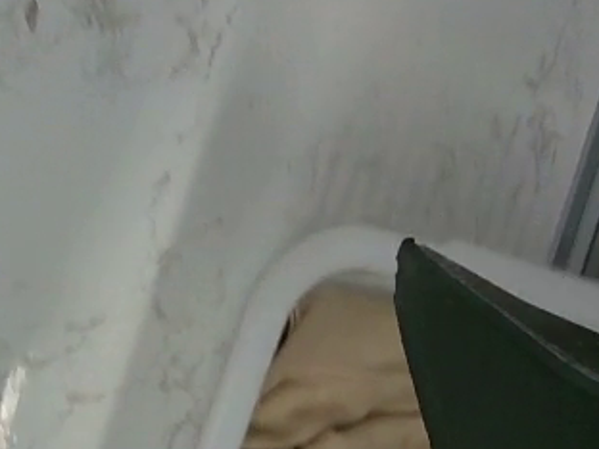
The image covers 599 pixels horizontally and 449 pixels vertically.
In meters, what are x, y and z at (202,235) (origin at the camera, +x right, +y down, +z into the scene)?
(-0.044, 0.005, 0.340)

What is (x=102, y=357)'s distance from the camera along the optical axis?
1.096 ft

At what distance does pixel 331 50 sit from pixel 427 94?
0.05 metres

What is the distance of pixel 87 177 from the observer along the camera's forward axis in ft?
1.04

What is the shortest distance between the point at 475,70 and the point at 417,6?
43mm

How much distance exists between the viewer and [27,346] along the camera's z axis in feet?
1.05

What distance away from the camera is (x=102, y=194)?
0.32 metres

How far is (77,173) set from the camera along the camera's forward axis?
0.32m

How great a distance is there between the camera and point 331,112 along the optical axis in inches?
13.82

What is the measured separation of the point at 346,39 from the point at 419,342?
0.23 meters

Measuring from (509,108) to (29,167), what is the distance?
232mm

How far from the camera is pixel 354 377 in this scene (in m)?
0.30

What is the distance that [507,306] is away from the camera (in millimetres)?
114

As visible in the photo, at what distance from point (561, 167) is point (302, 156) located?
0.453 feet

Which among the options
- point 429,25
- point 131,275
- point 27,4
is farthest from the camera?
point 429,25

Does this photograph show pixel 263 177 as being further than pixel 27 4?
Yes

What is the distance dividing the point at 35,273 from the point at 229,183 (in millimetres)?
95

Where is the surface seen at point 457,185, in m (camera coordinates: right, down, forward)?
(0.076, -0.020, 0.380)

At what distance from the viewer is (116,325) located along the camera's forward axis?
0.33 metres

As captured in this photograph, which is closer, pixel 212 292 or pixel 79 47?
pixel 79 47

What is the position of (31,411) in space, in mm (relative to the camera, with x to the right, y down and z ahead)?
(-119, 83, 327)

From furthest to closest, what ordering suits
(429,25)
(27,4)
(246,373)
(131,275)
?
(429,25) → (131,275) → (27,4) → (246,373)

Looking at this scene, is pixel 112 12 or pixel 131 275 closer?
pixel 112 12
